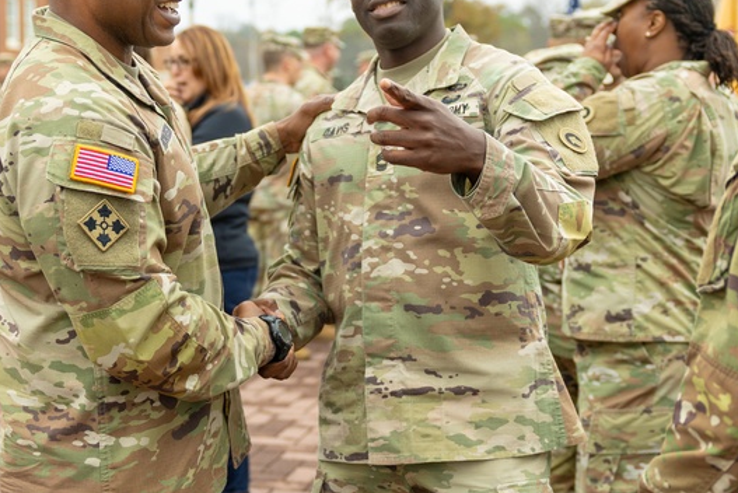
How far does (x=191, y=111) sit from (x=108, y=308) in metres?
3.07

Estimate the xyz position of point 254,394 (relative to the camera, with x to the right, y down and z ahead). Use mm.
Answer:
(-775, 997, 7934)

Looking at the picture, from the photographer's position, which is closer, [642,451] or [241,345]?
[241,345]

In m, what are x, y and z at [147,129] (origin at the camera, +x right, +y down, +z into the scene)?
(-0.48, -0.26, 2.57)

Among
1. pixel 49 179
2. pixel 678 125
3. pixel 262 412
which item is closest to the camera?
pixel 49 179

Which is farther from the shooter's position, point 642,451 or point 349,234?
point 642,451

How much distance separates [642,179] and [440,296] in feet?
4.16

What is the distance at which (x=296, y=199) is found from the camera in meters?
3.18

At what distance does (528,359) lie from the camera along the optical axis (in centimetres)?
285

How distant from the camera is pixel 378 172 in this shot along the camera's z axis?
9.55 ft

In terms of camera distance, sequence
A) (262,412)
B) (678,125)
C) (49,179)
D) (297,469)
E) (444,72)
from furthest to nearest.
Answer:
(262,412) > (297,469) > (678,125) > (444,72) > (49,179)

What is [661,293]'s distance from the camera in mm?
3743

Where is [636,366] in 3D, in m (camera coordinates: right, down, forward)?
(0.84, 0.38, 3.76)

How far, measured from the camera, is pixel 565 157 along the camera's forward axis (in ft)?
8.94

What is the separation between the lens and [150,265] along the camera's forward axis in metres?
2.42

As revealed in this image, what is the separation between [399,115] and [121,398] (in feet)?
2.86

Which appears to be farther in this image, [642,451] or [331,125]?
[642,451]

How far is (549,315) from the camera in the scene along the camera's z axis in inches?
182

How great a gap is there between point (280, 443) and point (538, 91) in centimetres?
432

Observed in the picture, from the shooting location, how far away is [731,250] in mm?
1914

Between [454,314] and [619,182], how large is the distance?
4.13 feet

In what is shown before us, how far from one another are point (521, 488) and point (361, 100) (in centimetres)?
105

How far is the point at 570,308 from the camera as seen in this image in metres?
3.86
